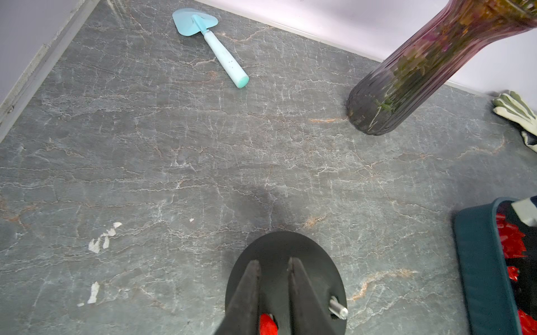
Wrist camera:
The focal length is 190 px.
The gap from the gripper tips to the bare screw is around 8.8 centimetres.
